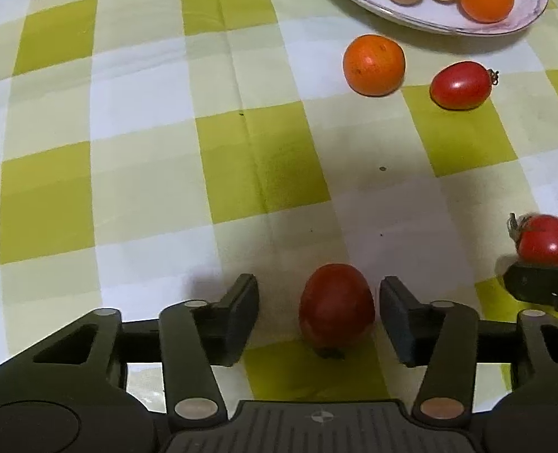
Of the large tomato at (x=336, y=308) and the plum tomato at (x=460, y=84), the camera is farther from the plum tomato.
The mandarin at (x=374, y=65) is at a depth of 190 millimeters.
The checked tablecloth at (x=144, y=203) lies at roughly 186 millimeters from the camera.
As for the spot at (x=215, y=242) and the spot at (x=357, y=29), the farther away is the spot at (x=357, y=29).
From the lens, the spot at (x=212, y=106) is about 203 millimeters away.
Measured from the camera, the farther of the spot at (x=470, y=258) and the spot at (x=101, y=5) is the spot at (x=101, y=5).
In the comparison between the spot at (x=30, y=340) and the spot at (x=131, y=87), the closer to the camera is the spot at (x=30, y=340).
